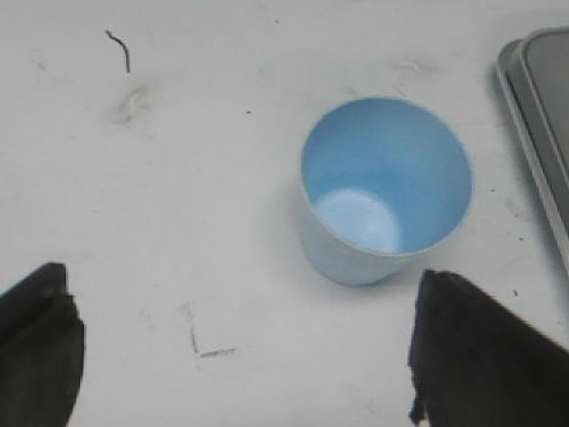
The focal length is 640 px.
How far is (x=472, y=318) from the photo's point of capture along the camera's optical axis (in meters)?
0.098

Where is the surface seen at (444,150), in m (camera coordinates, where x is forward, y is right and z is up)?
(0.298, 0.073, 0.029)

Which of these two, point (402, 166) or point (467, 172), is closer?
point (467, 172)

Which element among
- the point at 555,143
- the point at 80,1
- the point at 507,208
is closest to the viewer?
the point at 555,143

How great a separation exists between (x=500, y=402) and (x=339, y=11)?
359mm

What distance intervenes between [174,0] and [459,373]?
359 mm

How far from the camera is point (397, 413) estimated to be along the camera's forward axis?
321mm

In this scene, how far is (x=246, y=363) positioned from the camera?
1.060 ft

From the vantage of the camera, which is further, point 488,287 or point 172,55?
point 172,55

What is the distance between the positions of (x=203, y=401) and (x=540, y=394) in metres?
0.253

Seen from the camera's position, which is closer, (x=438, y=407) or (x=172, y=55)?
(x=438, y=407)

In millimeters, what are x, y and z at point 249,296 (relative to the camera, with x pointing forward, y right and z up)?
(337, -18, -43)

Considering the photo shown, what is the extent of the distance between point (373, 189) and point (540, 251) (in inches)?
3.75

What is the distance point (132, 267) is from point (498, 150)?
0.219 meters

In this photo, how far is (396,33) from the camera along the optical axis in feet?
1.342

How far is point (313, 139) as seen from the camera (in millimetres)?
296

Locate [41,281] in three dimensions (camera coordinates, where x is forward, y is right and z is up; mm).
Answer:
(103, -39, -11)

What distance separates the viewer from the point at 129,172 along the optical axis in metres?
0.356

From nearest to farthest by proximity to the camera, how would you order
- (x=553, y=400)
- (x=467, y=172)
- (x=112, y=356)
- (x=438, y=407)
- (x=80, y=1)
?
(x=553, y=400), (x=438, y=407), (x=467, y=172), (x=112, y=356), (x=80, y=1)

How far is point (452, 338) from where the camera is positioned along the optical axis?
10.2cm

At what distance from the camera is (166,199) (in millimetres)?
353

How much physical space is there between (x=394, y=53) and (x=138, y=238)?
0.643 ft

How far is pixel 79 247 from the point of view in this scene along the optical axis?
13.29 inches
